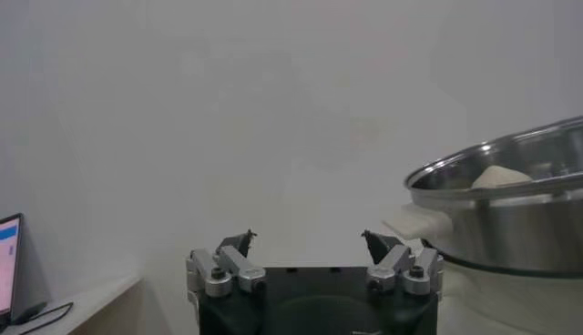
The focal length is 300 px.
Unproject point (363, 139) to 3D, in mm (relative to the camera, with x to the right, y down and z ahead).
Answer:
(157, -65, 672)

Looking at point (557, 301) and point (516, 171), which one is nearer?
point (557, 301)

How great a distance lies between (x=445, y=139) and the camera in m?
0.670

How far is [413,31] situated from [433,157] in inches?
11.09

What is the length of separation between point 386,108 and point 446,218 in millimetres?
440

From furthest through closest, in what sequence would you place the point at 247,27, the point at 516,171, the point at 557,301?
the point at 247,27 → the point at 516,171 → the point at 557,301

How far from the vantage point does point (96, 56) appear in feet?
2.145

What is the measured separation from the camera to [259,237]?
2.255 ft

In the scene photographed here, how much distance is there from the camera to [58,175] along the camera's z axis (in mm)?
673

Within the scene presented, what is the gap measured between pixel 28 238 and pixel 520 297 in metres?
0.908

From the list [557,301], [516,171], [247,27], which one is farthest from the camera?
[247,27]

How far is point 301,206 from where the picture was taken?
2.241 feet

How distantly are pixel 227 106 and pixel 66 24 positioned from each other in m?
0.391

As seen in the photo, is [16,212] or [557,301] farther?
[16,212]

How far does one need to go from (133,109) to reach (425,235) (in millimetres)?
645

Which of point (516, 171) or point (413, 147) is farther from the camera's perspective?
point (413, 147)

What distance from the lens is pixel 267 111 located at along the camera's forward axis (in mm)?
666

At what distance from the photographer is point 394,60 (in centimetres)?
65.6

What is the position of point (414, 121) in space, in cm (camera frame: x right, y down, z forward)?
(27.3, -10.5, 66.8)

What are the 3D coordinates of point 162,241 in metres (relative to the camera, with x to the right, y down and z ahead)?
(-0.299, 0.168, 0.685)

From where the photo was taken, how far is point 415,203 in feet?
1.076

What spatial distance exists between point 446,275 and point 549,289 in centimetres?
7.9

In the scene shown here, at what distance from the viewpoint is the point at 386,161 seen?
2.220 ft
